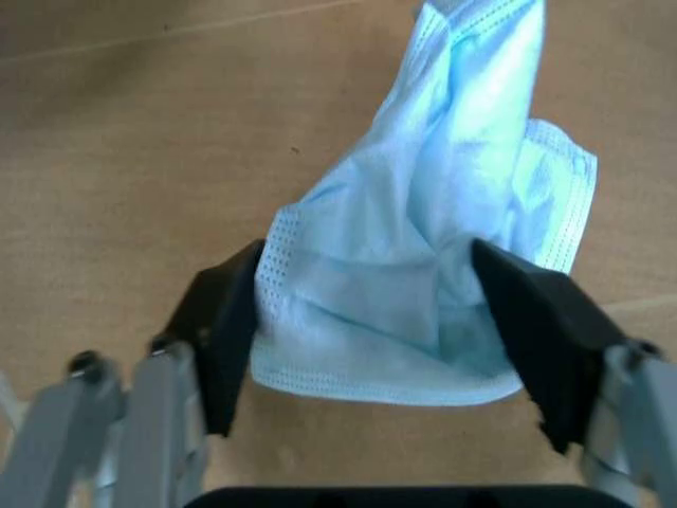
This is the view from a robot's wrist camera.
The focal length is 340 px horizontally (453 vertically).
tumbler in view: N
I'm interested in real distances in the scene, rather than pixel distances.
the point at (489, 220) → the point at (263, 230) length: 3.7 inches
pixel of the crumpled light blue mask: (423, 266)
